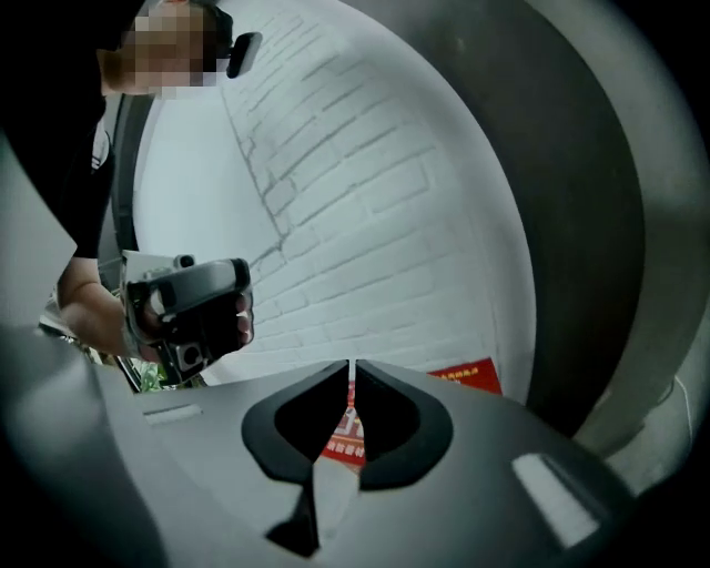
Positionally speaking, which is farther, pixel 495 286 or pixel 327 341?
pixel 327 341

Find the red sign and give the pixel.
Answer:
[466, 377]

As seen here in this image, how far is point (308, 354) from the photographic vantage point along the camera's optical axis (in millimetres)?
511

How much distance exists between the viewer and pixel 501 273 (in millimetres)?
247

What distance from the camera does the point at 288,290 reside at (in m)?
0.436

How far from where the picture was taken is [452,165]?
0.222 m

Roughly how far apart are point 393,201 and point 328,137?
18.4cm

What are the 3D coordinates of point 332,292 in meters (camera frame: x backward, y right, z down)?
(-0.392, -0.056, 0.026)

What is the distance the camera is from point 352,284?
1.204 feet

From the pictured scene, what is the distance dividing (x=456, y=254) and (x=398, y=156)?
201 millimetres

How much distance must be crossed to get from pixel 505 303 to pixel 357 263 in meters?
0.308

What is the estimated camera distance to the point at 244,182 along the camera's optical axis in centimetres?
36.1

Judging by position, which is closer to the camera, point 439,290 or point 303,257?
point 439,290

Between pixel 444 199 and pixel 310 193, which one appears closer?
pixel 444 199

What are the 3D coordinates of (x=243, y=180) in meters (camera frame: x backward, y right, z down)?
(-0.360, -0.302, -0.272)

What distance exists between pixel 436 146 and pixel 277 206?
350 millimetres

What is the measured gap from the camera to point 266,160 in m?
0.320

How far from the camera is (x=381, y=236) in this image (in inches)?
12.21
